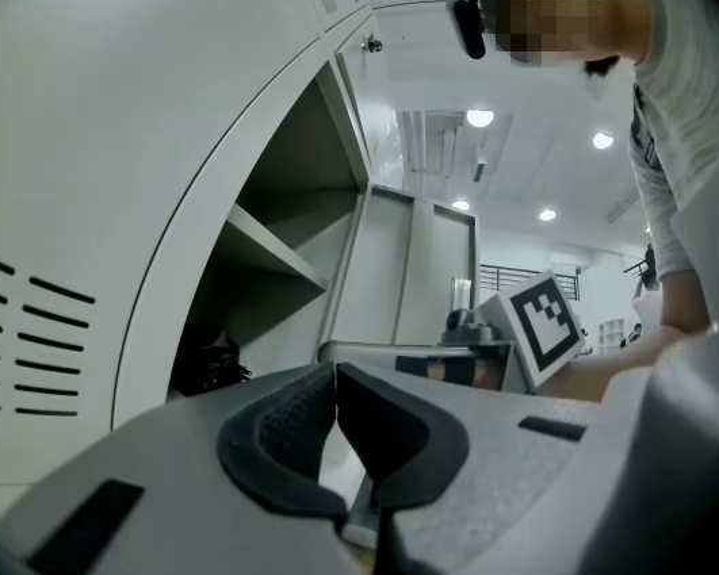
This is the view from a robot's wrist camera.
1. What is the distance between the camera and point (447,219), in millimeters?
414 mm.
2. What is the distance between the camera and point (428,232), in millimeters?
391 mm.
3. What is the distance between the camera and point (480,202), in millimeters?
5271 mm.
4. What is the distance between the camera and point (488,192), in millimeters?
4909 mm.
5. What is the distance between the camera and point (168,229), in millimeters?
75 mm.
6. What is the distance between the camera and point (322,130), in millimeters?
279 mm.
